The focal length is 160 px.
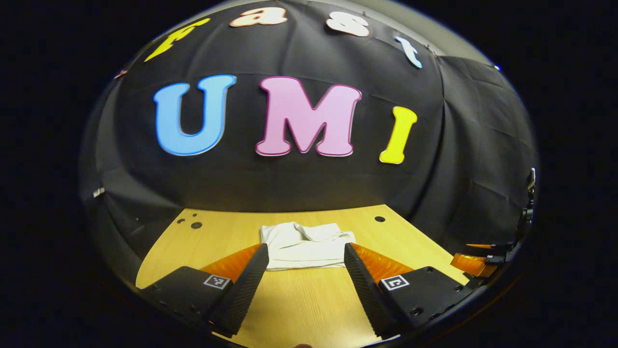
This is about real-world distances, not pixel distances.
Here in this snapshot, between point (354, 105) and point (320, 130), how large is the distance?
0.558ft

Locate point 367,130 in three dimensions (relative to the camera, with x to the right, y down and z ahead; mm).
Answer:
(230, -207, 547)

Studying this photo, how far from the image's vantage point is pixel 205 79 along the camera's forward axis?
1.077 feet

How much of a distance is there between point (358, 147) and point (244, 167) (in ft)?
1.443

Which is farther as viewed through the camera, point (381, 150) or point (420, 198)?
point (420, 198)

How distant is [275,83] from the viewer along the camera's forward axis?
1.320ft

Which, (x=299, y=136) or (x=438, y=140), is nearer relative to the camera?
(x=299, y=136)

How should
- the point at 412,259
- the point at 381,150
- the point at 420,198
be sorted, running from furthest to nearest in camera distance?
the point at 420,198 > the point at 381,150 > the point at 412,259

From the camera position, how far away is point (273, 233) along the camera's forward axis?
0.529 m

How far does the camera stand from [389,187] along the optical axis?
0.733m

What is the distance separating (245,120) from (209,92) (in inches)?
7.18

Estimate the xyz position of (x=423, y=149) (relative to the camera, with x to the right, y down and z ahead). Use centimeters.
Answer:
(61.7, -16.8, 65.4)

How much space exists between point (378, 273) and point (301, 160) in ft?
1.650

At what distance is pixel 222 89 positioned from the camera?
1.201 ft

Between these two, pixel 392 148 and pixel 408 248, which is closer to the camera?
pixel 408 248

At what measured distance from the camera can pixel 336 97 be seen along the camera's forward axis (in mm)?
462

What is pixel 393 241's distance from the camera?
1.697ft

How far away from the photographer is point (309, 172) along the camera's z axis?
59.0 cm

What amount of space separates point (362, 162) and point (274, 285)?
0.595m

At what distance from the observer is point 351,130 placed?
532 mm

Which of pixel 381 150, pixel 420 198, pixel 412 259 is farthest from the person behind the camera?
pixel 420 198

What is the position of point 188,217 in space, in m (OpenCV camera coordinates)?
(-0.572, 0.220, 0.551)

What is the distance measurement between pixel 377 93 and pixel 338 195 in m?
0.535
